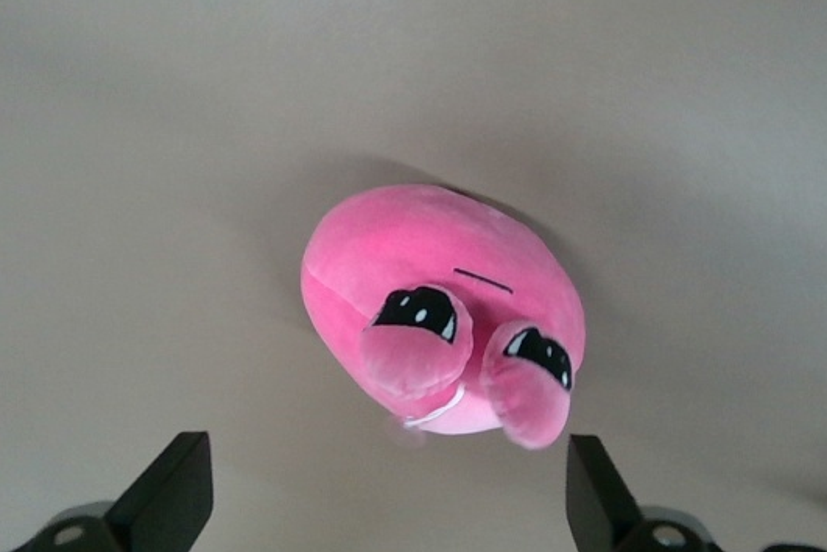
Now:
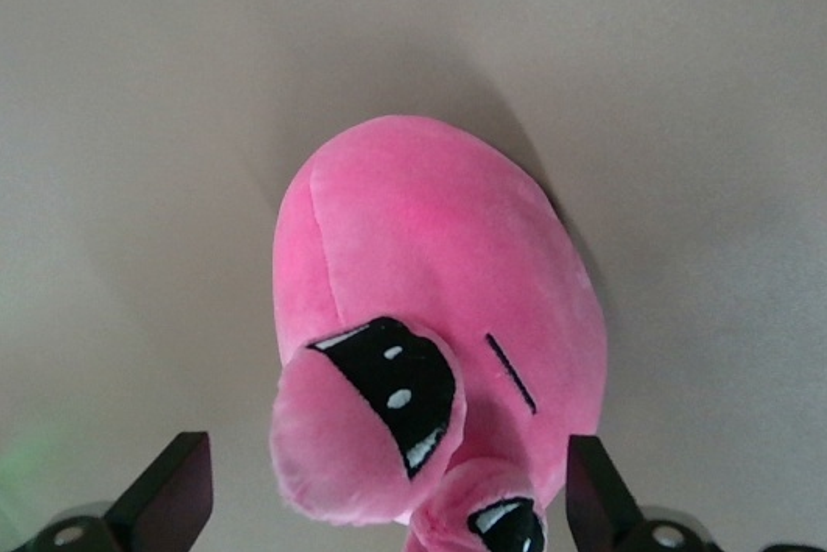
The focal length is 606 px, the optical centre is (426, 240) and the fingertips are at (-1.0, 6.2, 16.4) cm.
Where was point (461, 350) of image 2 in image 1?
[443, 283]
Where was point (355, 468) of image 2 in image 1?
[419, 353]
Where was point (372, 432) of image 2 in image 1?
[415, 334]
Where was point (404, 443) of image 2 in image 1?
[436, 330]
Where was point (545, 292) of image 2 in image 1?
[470, 229]
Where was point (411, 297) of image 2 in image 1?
[400, 278]
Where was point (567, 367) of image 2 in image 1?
[514, 258]
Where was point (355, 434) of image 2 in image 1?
[408, 340]
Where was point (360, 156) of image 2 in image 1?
[326, 238]
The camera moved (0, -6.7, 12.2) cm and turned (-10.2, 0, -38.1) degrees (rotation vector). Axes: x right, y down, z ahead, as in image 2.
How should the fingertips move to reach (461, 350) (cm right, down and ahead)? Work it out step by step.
Same point in image 1: (443, 283)
Lens distortion: small
Corrected for the turn = (443, 283) rotated by (10.2, 0, 38.1) degrees = (448, 184)
Disparity in y = 184 − 350 = -166 px
Pixels from centre = 184 − 240 = -56 px
Depth = (focal length × move down − pixels from centre × move ahead) ÷ disparity = (606 × (-6.7) − (-56) × 12.2) ÷ (-166) = (-4060.2 − (-683.2)) ÷ (-166) = -3377 ÷ (-166) = 20.3 cm
Right of the camera = (x − centre x) × depth ÷ focal length = (461 − 426) × 20.3 ÷ 606 = 1.2 cm
Down from the camera = (y − centre y) × depth ÷ focal length = (350 − 240) × 20.3 ÷ 606 = 3.7 cm
From the fingertips = (right, down, depth) − fingertips = (1.2, 3.7, 20.3) − (-1.0, 6.2, 16.4) = (2.2, -2.5, 3.9) cm
Between the fingers? no
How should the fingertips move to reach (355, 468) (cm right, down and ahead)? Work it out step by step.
Same point in image 1: (419, 353)
Lens distortion: small
Corrected for the turn = (419, 353) rotated by (10.2, 0, 38.1) degrees = (386, 224)
Disparity in y = 224 − 468 = -244 px
Pixels from centre = 224 − 240 = -16 px
Depth = (focal length × move down − pixels from centre × move ahead) ÷ disparity = (606 × (-6.7) − (-16) × 12.2) ÷ (-244) = (-4060.2 − (-195.2)) ÷ (-244) = -3865 ÷ (-244) = 15.8 cm
Right of the camera = (x − centre x) × depth ÷ focal length = (355 − 426) × 15.8 ÷ 606 = -1.9 cm
Down from the camera = (y − centre y) × depth ÷ focal length = (468 − 240) × 15.8 ÷ 606 = 5.9 cm
From the fingertips = (right, down, depth) − fingertips = (-1.9, 5.9, 15.8) − (-1.0, 6.2, 16.4) = (-0.9, -0.3, -0.6) cm
Between the fingers? yes
